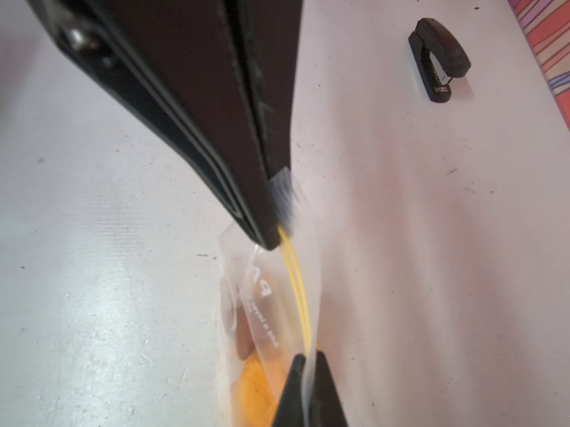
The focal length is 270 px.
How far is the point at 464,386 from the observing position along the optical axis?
0.23 meters

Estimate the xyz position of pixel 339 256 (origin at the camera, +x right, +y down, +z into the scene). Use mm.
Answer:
(54, 39, 258)

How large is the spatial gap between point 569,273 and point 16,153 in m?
0.57

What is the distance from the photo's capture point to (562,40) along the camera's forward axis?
37.3cm

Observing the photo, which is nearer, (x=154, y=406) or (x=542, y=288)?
(x=154, y=406)

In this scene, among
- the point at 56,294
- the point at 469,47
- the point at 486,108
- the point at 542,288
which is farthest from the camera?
the point at 469,47

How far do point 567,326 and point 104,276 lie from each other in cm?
44.7

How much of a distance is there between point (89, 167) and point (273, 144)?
25.7 centimetres

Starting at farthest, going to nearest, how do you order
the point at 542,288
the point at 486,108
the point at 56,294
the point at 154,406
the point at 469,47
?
the point at 469,47 → the point at 486,108 → the point at 542,288 → the point at 56,294 → the point at 154,406

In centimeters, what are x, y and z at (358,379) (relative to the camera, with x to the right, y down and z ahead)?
(6.3, 13.1, 22.5)

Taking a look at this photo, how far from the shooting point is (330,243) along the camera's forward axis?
10.30 inches

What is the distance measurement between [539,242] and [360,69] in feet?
0.95

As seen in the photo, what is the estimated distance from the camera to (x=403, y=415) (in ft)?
0.72

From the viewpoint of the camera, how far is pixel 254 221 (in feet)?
0.29

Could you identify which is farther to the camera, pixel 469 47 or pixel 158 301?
pixel 469 47

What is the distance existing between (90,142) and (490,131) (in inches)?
17.92

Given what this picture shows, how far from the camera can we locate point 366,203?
279 mm

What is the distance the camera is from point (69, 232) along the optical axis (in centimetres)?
24.7

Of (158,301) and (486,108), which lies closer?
(158,301)

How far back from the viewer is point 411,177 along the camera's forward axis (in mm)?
295

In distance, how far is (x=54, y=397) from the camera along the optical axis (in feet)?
0.69

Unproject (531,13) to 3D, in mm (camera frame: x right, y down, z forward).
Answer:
(417, -316, 417)

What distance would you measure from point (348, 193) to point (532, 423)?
0.26m
